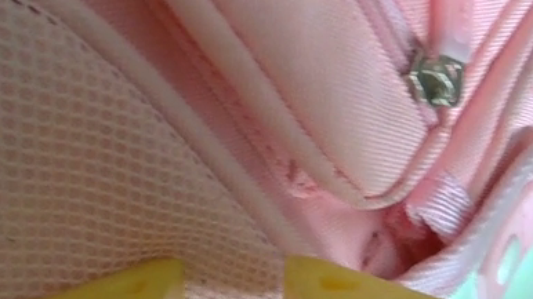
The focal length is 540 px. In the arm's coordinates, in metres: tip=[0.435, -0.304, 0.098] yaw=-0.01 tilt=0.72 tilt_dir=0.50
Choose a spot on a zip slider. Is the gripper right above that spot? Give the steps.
Zip slider: pixel (434, 76)
Going straight down, the gripper lands at: (230, 278)
Gap right in the image ≈ 0.048 m
Gap up in the image ≈ 0.032 m
Image right, in the arm's axes = (cos(yaw), sin(yaw)) = (cos(-0.01), sin(-0.01)) = (1.000, -0.010)
Image up, in the arm's axes = (-sin(yaw), cos(yaw)) = (0.010, 1.000)
Move = gap right × image right + gap up × image up = 0.048 × (1.000, -0.010) + 0.032 × (0.010, 1.000) = (0.048, 0.032) m
New position = tip + move = (0.435, -0.304) + (0.048, 0.032) = (0.483, -0.272) m
Length of the move = √(0.048² + 0.032²) = 0.058 m
Lined up (within 0.02 m)? 0.058 ≥ 0.02, so no
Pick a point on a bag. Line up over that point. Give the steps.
Bag: pixel (235, 10)
Going straight down, the gripper lands at: (230, 278)
Gap right in the image ≈ 0.003 m
Gap up in the image ≈ 0.047 m
Image right, in the arm's axes = (cos(yaw), sin(yaw)) = (cos(-0.01), sin(-0.01)) = (1.000, -0.010)
Image up, in the arm's axes = (-sin(yaw), cos(yaw)) = (0.010, 1.000)
Move = gap right × image right + gap up × image up = 0.003 × (1.000, -0.010) + 0.047 × (0.010, 1.000) = (0.003, 0.047) m
New position = tip + move = (0.435, -0.304) + (0.003, 0.047) = (0.438, -0.257) m
Length of the move = √(0.003² + 0.047²) = 0.047 m
Lined up already (within 0.02 m)? 0.047 ≥ 0.02, so no
